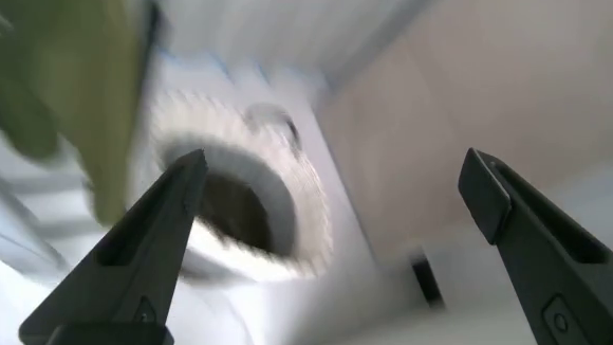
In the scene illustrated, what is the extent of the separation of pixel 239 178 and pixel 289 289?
1.473ft

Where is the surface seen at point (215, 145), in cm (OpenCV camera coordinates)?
(-27.3, -8.0, 101.1)

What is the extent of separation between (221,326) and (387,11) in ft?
4.61

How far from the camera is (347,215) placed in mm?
1525

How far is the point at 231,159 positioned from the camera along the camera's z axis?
105.4cm

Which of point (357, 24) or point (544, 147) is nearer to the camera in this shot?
point (544, 147)

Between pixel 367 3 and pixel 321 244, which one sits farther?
pixel 367 3

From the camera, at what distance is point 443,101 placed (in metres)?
1.18

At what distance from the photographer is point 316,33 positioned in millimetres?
1537

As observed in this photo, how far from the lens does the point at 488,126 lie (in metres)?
1.06

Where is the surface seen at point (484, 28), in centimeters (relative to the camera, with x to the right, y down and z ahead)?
(55.5, -45.2, 105.8)

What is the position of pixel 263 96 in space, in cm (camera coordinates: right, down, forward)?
(-20.6, -35.6, 160.8)

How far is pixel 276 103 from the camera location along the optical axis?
5.354ft

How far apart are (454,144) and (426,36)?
0.41 meters

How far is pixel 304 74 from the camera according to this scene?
1815 mm

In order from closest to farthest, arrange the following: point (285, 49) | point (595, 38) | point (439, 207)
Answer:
point (595, 38) → point (439, 207) → point (285, 49)

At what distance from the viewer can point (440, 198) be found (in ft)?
3.94

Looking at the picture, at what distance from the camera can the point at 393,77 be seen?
52.88 inches

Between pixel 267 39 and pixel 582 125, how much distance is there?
118.4 cm

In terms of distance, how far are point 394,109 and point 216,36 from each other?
801mm

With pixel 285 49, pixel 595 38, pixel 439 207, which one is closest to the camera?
pixel 595 38

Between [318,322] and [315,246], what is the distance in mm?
502

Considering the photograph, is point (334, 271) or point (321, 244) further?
point (334, 271)
